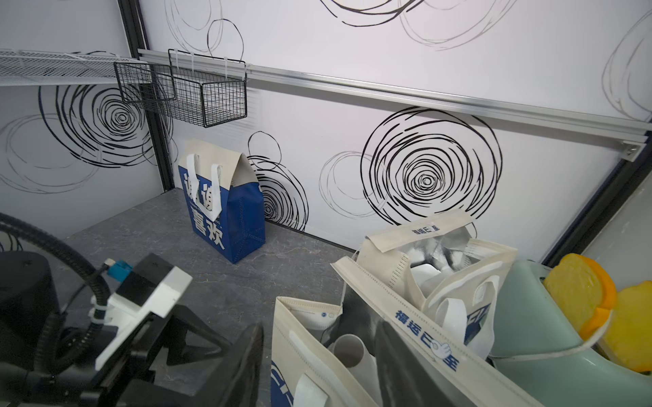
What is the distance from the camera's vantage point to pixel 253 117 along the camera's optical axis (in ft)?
2.258

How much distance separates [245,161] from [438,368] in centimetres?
47.3

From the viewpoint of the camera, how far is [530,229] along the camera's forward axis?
52.9 cm

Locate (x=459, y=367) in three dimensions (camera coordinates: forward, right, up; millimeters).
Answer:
(174, 107, -117)

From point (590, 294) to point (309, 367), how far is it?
443 millimetres

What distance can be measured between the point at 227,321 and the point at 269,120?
497 mm

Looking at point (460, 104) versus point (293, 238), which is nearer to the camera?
point (460, 104)

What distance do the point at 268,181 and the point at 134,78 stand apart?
454 mm

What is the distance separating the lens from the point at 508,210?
53.2 centimetres

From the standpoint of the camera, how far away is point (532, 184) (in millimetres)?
495

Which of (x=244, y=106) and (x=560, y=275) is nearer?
(x=560, y=275)

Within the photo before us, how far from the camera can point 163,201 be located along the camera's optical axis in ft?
2.572

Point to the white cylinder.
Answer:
(347, 348)

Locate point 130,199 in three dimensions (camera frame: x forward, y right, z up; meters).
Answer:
(0.793, -0.657, 0.009)

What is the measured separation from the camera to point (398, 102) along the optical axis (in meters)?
0.530

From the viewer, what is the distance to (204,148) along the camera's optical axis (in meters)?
0.551

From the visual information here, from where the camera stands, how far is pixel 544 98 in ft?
1.400

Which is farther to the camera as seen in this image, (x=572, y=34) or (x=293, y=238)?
(x=293, y=238)
